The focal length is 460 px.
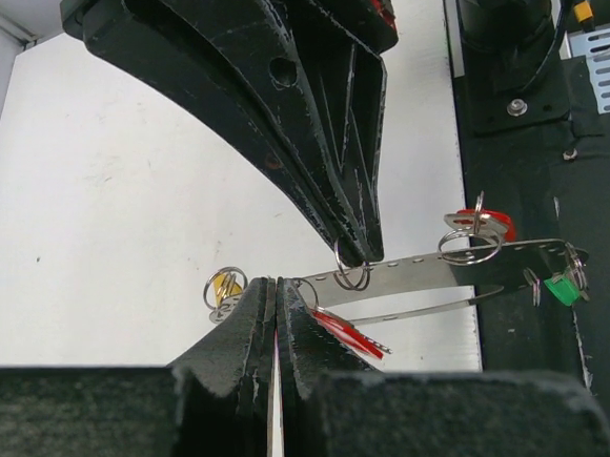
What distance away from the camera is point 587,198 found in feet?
1.08

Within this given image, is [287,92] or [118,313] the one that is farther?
[118,313]

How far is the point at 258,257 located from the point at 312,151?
0.29 metres

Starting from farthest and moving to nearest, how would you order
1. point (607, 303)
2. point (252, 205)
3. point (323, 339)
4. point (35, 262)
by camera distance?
point (35, 262) → point (252, 205) → point (607, 303) → point (323, 339)

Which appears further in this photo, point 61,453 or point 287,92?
point 287,92

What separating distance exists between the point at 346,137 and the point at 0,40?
882 millimetres

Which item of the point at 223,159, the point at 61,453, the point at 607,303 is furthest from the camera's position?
the point at 223,159

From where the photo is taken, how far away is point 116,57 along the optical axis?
0.13 m

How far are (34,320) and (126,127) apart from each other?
10.65 inches

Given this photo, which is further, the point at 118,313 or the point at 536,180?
the point at 118,313

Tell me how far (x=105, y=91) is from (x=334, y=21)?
55.8 cm

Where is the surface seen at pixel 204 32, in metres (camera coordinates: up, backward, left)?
(0.053, -0.122, 0.027)

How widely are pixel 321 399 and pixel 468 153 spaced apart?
371 mm

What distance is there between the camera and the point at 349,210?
161 mm

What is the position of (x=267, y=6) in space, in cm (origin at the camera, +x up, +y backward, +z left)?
(5.9, -12.1, 1.0)

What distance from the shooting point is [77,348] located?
0.50 m

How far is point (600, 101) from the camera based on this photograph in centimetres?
34.4

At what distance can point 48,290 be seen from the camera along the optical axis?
0.55 metres

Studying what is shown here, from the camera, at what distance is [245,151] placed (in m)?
0.15

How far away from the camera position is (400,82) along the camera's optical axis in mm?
420

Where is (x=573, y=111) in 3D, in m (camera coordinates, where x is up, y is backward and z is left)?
(0.086, -0.347, -0.199)

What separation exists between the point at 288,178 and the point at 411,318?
0.773 feet

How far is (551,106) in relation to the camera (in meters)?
0.35
